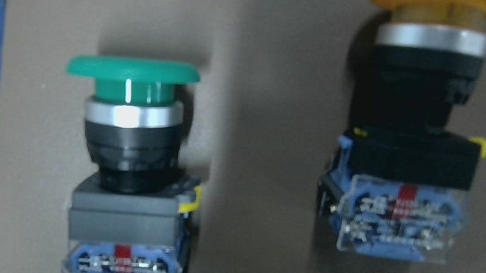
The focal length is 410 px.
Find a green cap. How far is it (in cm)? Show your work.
Location: (125, 80)
Endpoints: (130, 103), (134, 58)
Span in pixels = √((134 - 130)² + (103 - 58)²) = 45 px
Physical span ≈ 1.2 cm
Depth = focal length × physical span / span in pixels = 410 × 1.2 / 45 = 10.9 cm
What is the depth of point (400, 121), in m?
0.119
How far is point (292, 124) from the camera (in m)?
0.144
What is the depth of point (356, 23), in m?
0.136
